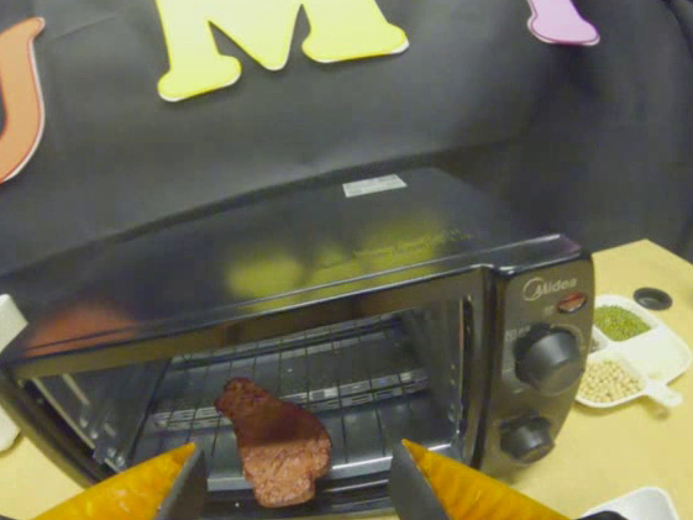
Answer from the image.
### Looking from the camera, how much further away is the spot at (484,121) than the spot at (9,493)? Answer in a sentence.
The depth of the spot at (484,121) exceeds that of the spot at (9,493) by 0.321 m.

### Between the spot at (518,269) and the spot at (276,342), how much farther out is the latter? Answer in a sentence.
With the spot at (518,269) set to zero depth, the spot at (276,342) sits at 0.249 m.

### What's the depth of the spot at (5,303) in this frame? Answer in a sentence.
The spot at (5,303) has a depth from the camera of 0.399 m.

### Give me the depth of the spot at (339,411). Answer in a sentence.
By my estimate, the spot at (339,411) is 0.283 m from the camera.

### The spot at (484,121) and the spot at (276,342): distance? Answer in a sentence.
Measured in 3D, the distance from the spot at (484,121) to the spot at (276,342) is 0.471 m.

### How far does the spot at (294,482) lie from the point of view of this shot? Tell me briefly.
The depth of the spot at (294,482) is 0.194 m.

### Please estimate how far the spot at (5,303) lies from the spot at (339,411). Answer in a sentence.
The vector from the spot at (5,303) to the spot at (339,411) has a length of 0.488 m.

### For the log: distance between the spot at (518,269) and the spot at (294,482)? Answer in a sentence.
From the spot at (518,269) to the spot at (294,482) it is 0.178 m.

